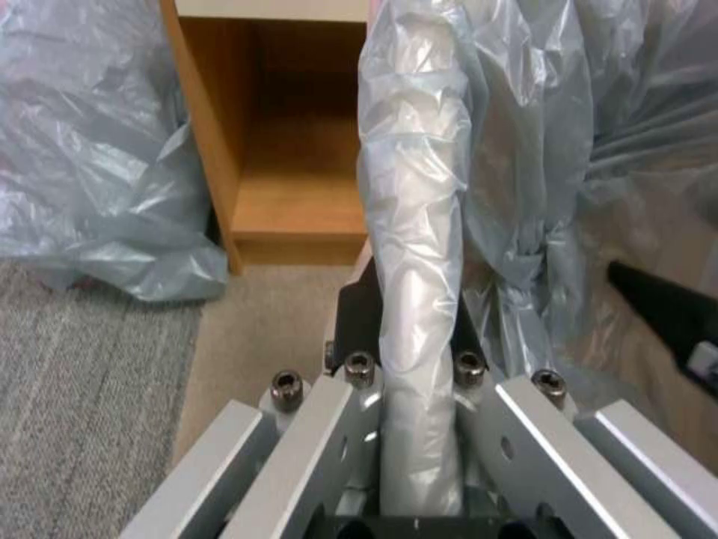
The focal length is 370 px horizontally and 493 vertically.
distance from camera to point column 139, row 141? approximately 41.2 centimetres
Distance from point column 207, row 379 to point column 304, row 445? approximately 41.9 centimetres
If I'm looking through this camera, how far away is point column 304, row 445? approximately 7.4 centimetres
Is point column 199, row 129 more remote from the camera than point column 22, row 367? (yes/no) no
I need the actual distance from point column 199, row 129 to point column 22, row 367, not the on-screen one. approximately 32.3 centimetres
which one is more distant point column 207, row 379 or point column 552, row 479 point column 207, row 379
Please tell me the depth of point column 154, row 463 as seen from the camera. approximately 40.3 centimetres
